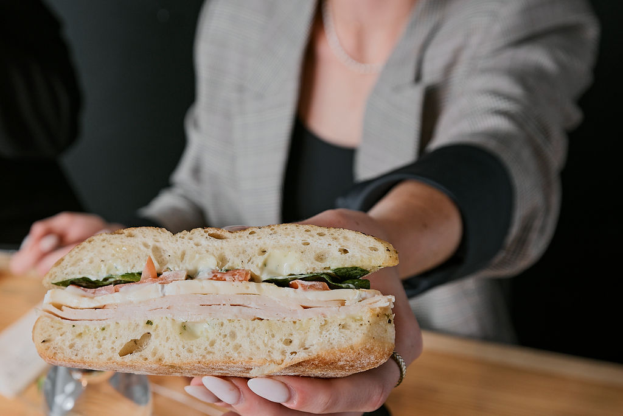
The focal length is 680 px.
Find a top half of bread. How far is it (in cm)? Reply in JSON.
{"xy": [225, 251], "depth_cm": 28.9}
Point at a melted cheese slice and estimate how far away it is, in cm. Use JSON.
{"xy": [203, 289], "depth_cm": 28.3}
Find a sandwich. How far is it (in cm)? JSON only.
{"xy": [219, 304], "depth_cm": 28.3}
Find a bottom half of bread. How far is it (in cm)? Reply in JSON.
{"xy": [219, 345], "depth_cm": 27.8}
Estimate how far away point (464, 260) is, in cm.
38.7
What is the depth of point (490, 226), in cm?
39.7
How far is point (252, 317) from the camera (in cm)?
27.9
